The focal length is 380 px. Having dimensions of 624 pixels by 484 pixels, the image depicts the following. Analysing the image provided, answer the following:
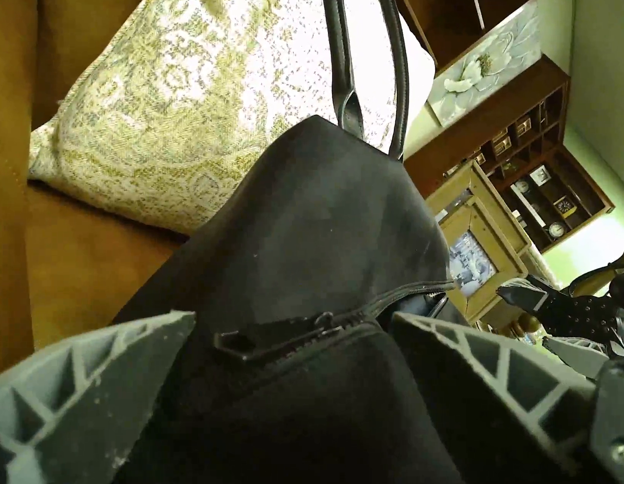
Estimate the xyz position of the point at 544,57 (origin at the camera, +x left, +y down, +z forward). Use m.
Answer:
(-2.045, -1.584, 2.967)

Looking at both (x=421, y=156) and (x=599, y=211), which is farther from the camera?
(x=599, y=211)

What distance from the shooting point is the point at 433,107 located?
2935 millimetres

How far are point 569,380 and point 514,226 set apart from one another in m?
1.319

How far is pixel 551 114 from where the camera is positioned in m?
3.493

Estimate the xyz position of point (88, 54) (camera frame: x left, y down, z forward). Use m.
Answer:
(0.244, -0.203, 0.360)

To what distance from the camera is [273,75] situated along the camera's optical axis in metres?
0.316

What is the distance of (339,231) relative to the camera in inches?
6.42

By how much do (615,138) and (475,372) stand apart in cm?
466.2

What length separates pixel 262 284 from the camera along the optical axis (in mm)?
134

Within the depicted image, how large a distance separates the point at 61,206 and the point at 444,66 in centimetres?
223.5

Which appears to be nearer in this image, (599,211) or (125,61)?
(125,61)

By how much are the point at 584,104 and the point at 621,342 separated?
14.228 feet

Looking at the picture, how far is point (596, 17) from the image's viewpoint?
2.358 metres

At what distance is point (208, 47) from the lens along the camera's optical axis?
0.293m

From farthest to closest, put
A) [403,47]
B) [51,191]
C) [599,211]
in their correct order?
[599,211]
[403,47]
[51,191]

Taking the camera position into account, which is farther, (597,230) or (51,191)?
(597,230)

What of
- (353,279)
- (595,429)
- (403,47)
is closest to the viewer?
(595,429)

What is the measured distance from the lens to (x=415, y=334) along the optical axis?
0.108 m

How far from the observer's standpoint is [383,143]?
430mm

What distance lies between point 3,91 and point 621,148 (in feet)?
15.584

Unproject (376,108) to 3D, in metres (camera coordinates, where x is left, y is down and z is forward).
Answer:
(-0.071, -0.143, 0.392)

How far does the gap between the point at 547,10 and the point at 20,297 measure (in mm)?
3410
